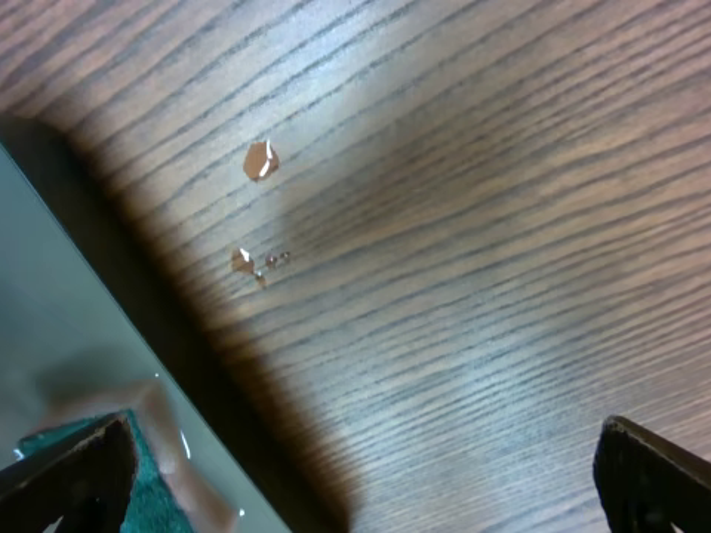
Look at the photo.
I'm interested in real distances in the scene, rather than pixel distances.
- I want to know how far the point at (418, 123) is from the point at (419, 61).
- 2.1 cm.
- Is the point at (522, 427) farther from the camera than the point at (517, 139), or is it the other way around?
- The point at (522, 427).
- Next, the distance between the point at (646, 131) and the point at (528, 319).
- 8.4 cm.
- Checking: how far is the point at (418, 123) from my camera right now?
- 17.6 cm.
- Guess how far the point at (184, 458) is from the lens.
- 23.0 cm.
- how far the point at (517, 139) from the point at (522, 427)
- 12.9 cm.
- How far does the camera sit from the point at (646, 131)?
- 17.3 cm.
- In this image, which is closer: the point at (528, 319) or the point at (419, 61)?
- The point at (419, 61).
